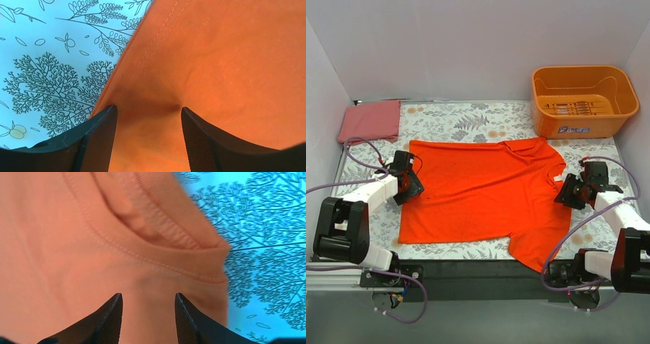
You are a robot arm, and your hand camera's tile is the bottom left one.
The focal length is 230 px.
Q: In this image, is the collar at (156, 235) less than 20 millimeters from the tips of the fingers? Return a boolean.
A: False
